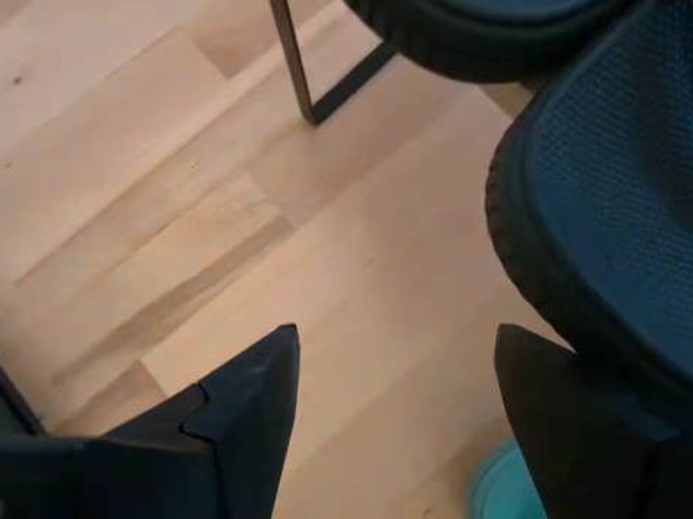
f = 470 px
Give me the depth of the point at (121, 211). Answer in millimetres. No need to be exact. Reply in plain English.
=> 252mm, roughly.
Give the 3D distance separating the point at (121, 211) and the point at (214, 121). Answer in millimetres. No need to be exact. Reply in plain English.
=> Roughly 70mm.
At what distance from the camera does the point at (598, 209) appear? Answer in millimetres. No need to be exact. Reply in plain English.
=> About 78mm from the camera.
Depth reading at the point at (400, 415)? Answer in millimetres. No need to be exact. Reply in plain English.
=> It's 234mm away.
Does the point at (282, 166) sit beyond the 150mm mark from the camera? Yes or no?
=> yes
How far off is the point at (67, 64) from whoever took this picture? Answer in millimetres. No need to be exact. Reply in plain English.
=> 264mm or so.
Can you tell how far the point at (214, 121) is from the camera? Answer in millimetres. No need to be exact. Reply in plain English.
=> Somewhere near 258mm.
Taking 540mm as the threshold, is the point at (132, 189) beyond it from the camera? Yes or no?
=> no
